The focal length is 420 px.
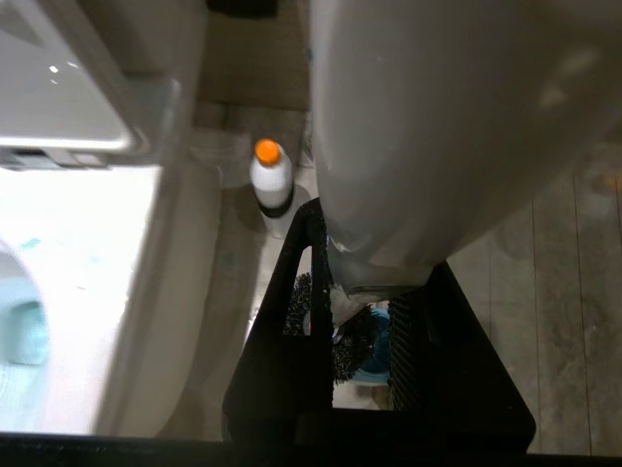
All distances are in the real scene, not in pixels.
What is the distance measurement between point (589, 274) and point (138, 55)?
0.798 m

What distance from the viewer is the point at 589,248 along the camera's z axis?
2.506ft

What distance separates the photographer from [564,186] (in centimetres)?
80.2

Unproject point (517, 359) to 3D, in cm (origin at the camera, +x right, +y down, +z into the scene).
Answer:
(35.5, 21.6, 71.3)

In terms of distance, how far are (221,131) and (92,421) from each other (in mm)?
627

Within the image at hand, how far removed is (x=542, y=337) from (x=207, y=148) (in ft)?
2.334

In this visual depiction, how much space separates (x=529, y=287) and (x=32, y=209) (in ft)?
2.462

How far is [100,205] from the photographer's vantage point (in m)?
0.372

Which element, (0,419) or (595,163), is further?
(595,163)

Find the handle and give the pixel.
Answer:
[378, 194]

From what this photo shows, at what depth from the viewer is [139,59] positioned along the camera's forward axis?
0.324 meters

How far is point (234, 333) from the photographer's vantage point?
73.7 centimetres

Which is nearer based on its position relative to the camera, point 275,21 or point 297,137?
point 275,21

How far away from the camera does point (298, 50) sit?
0.685 m

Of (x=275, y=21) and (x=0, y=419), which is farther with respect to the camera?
(x=275, y=21)

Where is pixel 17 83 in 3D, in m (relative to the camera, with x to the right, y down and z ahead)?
(-0.190, -0.097, 0.271)

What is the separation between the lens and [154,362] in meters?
0.577

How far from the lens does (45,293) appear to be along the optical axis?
354 millimetres
